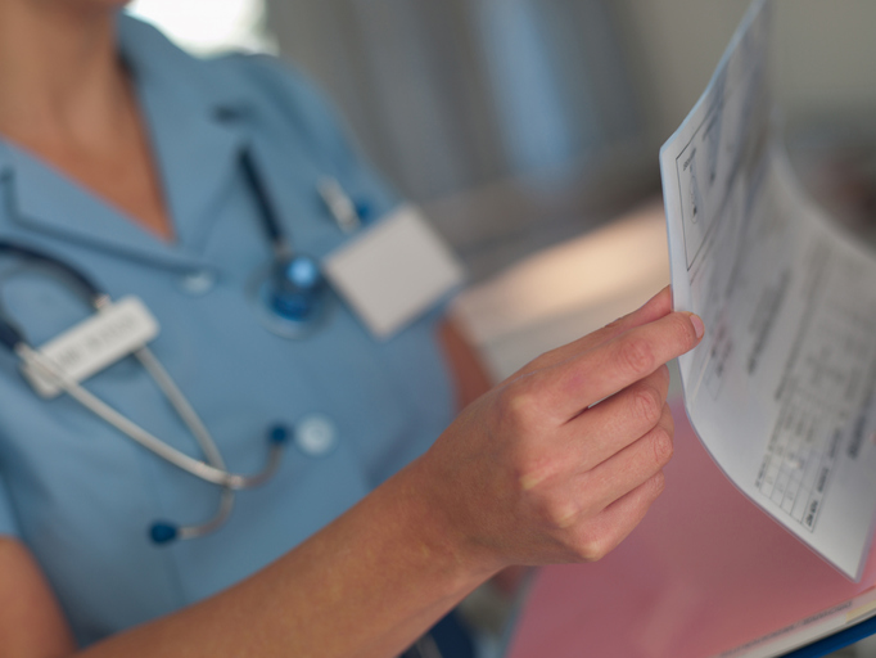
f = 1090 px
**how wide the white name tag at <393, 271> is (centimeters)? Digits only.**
6.9

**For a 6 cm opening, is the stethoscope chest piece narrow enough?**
yes

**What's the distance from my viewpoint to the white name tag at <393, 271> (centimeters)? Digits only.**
66.2

